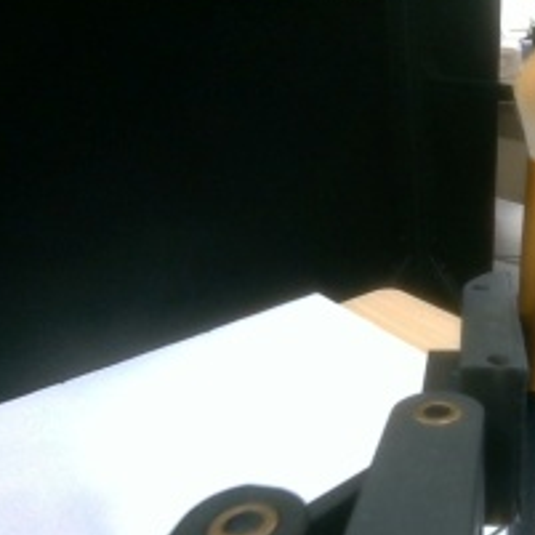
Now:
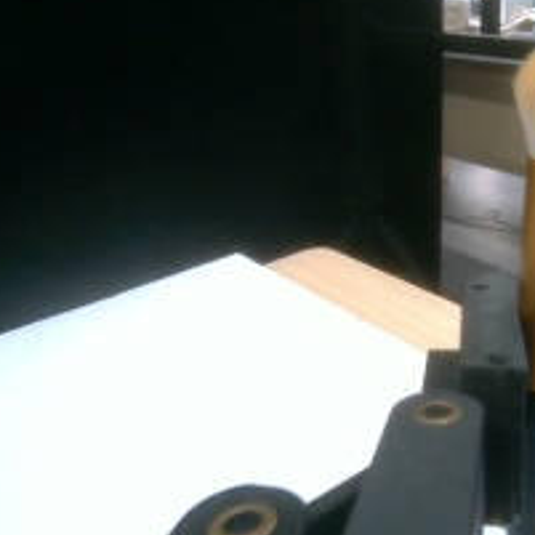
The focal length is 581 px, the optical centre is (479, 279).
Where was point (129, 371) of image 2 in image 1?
[229, 397]
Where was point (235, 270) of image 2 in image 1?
[313, 308]
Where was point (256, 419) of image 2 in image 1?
[344, 444]
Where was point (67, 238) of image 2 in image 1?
[151, 272]
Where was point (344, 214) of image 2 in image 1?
[399, 252]
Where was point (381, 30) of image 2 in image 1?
[440, 80]
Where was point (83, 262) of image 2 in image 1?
[163, 294]
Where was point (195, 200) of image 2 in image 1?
[264, 238]
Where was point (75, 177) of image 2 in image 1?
[161, 216]
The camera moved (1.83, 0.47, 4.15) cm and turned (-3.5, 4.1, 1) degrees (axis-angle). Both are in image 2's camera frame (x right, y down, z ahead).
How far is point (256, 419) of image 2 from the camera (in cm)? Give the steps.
In image 1: (344, 444)
Lens distortion: small
Corrected for the turn = (344, 444) rotated by (3.5, -4.1, -1) degrees = (304, 412)
Parallax in x = 304 - 256 = 48 px
Pixels from centre = 304 - 479 = -175 px
Depth = (focal length * move right - pixels from centre * move ahead) / parallax = (581 * 1.83 - (-175) * 4.15) / 48 = (1063.23 - (-726.25)) / 48 = 1789.48 / 48 = 37.3 cm
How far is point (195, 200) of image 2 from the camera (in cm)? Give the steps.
In image 1: (264, 238)
Lens distortion: small
Corrected for the turn = (264, 238) rotated by (3.5, -4.1, -1) degrees = (213, 205)
Parallax in x = 213 - 195 = 18 px
Pixels from centre = 213 - 479 = -266 px
Depth = (focal length * move right - pixels from centre * move ahead) / parallax = (581 * 1.83 - (-266) * 4.15) / 18 = (1063.23 - (-1103.9)) / 18 = 2167.13 / 18 = 120.4 cm
